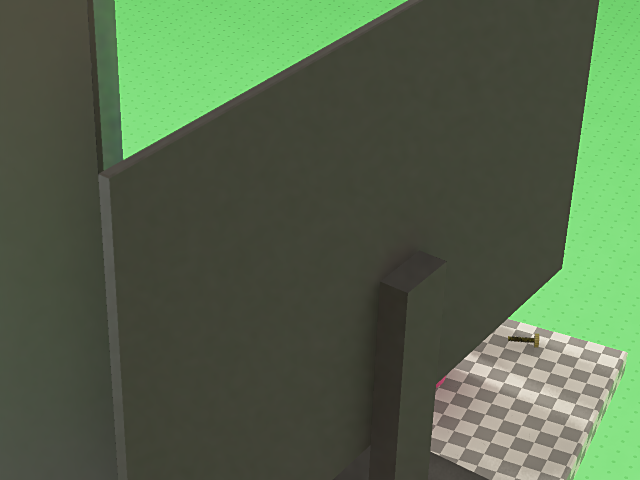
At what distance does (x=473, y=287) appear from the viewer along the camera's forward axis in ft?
4.068

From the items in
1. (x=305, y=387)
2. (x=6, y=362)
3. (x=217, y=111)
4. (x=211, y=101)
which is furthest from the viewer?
(x=211, y=101)

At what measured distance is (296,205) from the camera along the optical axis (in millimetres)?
951

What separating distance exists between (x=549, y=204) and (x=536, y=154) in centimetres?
8.0

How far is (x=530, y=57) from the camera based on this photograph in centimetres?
117.6

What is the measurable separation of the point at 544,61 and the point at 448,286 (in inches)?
8.03

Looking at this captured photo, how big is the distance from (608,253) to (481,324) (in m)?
1.728

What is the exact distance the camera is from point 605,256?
2942 mm

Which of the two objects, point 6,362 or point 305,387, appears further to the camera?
point 305,387

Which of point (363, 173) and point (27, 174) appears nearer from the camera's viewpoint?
point (27, 174)

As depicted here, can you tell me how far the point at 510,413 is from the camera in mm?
1399

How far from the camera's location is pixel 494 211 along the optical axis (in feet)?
4.008

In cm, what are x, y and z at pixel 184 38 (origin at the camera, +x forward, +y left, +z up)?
(378.0, 35.5, 52.8)

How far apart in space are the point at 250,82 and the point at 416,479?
8.030 feet

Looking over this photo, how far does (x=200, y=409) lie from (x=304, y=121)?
0.199 metres

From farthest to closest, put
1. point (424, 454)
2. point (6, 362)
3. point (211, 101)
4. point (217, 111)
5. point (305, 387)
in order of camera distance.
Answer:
point (211, 101)
point (424, 454)
point (305, 387)
point (6, 362)
point (217, 111)

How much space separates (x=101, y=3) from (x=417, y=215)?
0.994 ft

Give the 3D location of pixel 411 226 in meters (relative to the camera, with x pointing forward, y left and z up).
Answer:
(1.101, -0.070, 0.010)

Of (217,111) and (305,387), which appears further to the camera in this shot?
(305,387)

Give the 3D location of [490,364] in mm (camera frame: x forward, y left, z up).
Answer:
(1465, -173, -126)

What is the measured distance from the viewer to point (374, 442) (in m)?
1.168

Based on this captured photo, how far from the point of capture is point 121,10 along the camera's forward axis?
3.922m

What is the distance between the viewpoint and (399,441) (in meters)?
1.154
